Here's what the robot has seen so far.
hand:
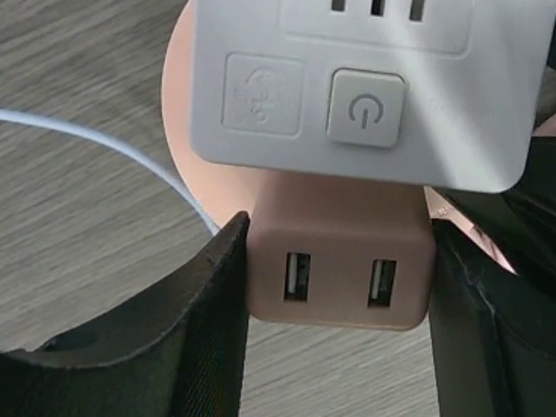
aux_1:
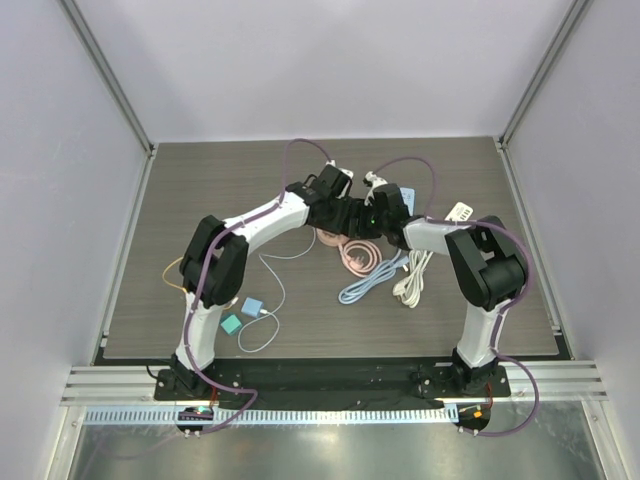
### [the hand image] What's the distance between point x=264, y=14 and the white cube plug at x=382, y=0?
1.9 cm

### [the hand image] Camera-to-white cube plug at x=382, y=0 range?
9.1 cm

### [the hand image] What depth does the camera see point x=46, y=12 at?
18.3 cm

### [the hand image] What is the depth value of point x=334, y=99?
9.6 cm

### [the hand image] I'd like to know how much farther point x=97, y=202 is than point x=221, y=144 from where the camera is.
10.4 cm

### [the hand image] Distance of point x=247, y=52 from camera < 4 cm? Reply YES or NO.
NO

